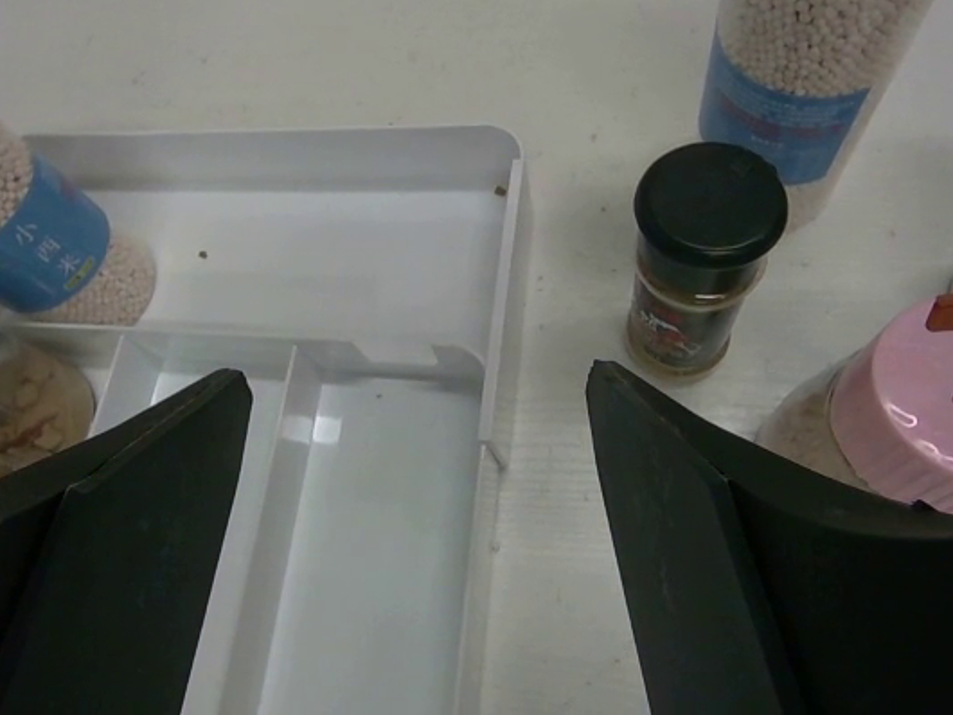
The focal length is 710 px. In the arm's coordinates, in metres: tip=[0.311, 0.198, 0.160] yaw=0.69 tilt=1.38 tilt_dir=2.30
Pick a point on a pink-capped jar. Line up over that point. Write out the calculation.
Pink-capped jar: at (907, 423)
Spot straight below the gripper: (509, 515)
Error right in the picture ≈ 0.104 m
Error up in the picture ≈ -0.007 m (as if seen from straight overhead; perspective puts the point's pixel above the landing spot)
Picture right, in the arm's axes = (cos(yaw), sin(yaw)) = (cos(0.69), sin(0.69)) = (0.771, 0.637)
Picture up, in the arm's axes = (-sin(yaw), cos(yaw)) = (-0.637, 0.771)
Move = error right * picture right + error up * picture up = 0.104 * (0.771, 0.637) + (-0.007) * (-0.637, 0.771) = (0.085, 0.061) m
New position = tip + move = (0.311, 0.198) + (0.085, 0.061) = (0.396, 0.259) m
Distance to move = sqrt(0.085^2 + 0.061^2) = 0.105 m
Lined up to begin with (within 0.02 m)? 0.105 >= 0.02, so no
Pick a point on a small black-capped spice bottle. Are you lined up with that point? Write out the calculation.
Small black-capped spice bottle: at (711, 203)
Spot straight below the gripper: (509, 515)
Error right in the picture ≈ 0.074 m
Error up in the picture ≈ 0.058 m
Picture right, in the arm's axes = (cos(yaw), sin(yaw)) = (cos(0.69), sin(0.69)) = (0.771, 0.637)
Picture up, in the arm's axes = (-sin(yaw), cos(yaw)) = (-0.637, 0.771)
Move = error right * picture right + error up * picture up = 0.074 * (0.771, 0.637) + 0.058 * (-0.637, 0.771) = (0.020, 0.092) m
New position = tip + move = (0.311, 0.198) + (0.020, 0.092) = (0.331, 0.290) m
Distance to move = sqrt(0.020^2 + 0.092^2) = 0.094 m
Lined up (within 0.02 m)? 0.094 >= 0.02, so no
